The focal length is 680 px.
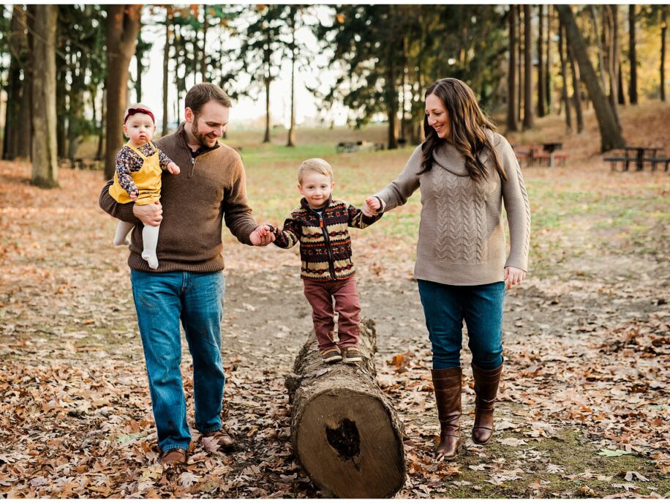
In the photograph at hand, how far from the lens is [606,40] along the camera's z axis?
117ft

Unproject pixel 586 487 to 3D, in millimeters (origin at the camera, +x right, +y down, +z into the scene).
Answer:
(1549, 1453, 4204)

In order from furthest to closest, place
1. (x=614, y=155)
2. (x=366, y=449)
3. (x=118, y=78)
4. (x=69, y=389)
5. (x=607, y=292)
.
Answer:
1. (x=614, y=155)
2. (x=118, y=78)
3. (x=607, y=292)
4. (x=69, y=389)
5. (x=366, y=449)

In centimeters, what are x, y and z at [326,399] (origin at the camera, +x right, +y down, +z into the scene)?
(-5, 87, 401)

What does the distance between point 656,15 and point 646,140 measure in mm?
9213

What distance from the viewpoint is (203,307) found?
455 cm

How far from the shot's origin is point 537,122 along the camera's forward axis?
3333cm

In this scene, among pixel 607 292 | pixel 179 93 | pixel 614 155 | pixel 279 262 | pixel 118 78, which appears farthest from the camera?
pixel 179 93

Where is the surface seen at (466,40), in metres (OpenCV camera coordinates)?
(5.30, -8.51, 27.57)

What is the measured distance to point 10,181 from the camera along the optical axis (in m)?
19.7

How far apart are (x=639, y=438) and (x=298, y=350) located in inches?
143

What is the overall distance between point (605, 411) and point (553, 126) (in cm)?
2874

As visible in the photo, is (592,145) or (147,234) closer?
(147,234)

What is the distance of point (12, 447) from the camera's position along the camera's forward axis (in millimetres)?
4909

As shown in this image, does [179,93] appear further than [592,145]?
Yes

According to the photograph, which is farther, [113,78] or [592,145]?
[592,145]

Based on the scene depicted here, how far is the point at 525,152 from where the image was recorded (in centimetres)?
2505

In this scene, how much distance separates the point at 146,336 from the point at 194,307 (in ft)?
1.18

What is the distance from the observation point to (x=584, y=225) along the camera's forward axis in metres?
13.5

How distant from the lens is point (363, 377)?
428cm

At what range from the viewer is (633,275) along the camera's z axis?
9844 millimetres

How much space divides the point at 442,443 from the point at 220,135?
2559mm

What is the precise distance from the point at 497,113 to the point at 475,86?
11.1 m
